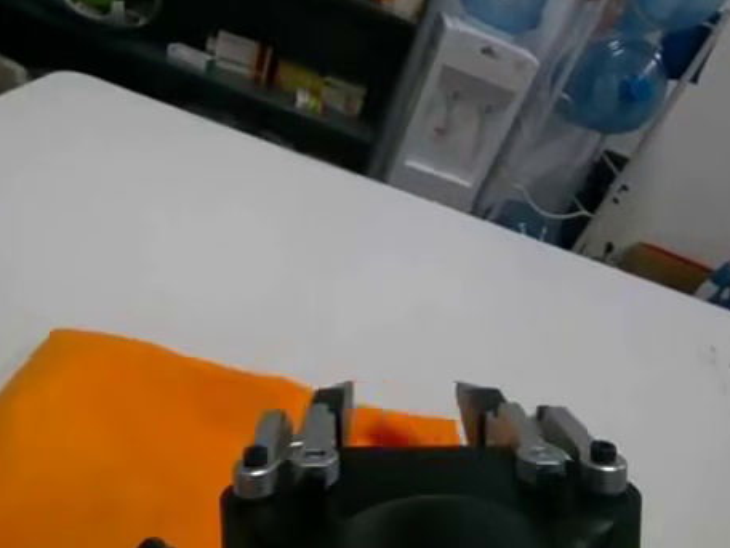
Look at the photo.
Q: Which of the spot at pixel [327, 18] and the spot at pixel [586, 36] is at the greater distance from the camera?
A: I think the spot at pixel [327, 18].
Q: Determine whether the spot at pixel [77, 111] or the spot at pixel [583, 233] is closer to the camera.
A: The spot at pixel [77, 111] is in front.
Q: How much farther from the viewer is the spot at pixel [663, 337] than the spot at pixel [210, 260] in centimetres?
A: 15.9 centimeters farther.
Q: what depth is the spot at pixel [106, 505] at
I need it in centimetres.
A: Maybe 26.3 centimeters.
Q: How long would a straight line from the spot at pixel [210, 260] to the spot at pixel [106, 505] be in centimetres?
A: ~22.2 centimeters
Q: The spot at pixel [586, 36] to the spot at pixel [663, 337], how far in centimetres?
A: Roughly 122.5 centimeters in a straight line.
